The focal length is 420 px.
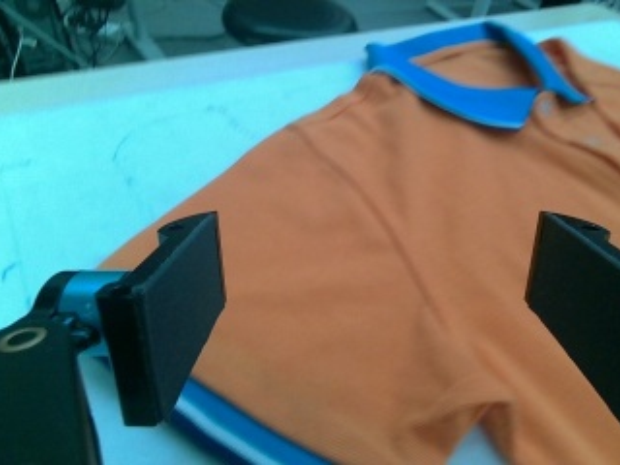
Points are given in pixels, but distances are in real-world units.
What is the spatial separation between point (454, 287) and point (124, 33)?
1792mm

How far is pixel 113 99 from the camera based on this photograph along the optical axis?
0.896 ft

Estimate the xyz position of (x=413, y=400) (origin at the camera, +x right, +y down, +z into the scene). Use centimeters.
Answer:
(4.0, 6.5, 16.1)

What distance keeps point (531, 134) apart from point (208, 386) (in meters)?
0.261

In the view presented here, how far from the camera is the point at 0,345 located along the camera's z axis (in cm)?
6.6

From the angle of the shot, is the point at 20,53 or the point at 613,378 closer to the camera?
the point at 613,378

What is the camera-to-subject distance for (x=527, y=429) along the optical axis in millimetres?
157

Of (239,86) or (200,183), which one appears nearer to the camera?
(200,183)

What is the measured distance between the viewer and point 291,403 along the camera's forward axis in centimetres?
15.7

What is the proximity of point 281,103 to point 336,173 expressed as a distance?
7.7cm

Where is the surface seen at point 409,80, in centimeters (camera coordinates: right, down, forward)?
(7.3, -11.2, 30.4)

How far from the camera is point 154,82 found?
305 millimetres

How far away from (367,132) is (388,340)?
5.91 inches

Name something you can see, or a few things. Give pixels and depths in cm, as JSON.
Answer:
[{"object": "outspread sleeve", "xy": [365, 320], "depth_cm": 18.3}]

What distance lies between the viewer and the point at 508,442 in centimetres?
15.1

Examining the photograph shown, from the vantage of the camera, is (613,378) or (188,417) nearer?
(613,378)

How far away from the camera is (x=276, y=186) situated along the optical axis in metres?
0.234

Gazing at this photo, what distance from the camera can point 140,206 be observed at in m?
0.215
